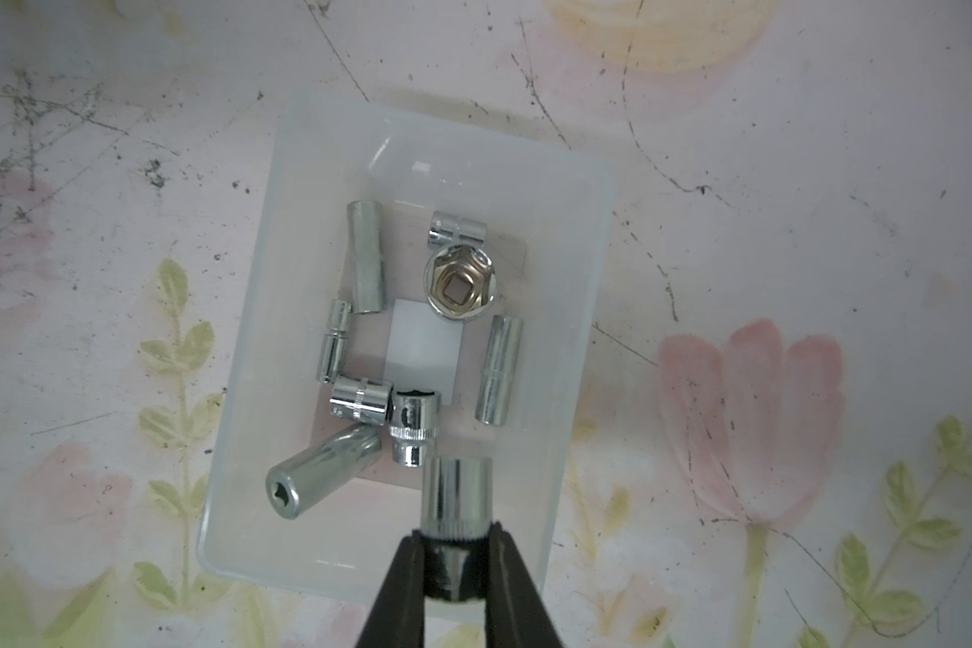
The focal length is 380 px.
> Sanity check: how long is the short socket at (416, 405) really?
around 33 millimeters
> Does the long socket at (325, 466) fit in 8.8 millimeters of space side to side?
no
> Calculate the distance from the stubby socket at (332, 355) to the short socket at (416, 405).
around 47 millimeters
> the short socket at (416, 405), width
around 22 millimeters
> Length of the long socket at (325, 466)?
around 53 millimeters
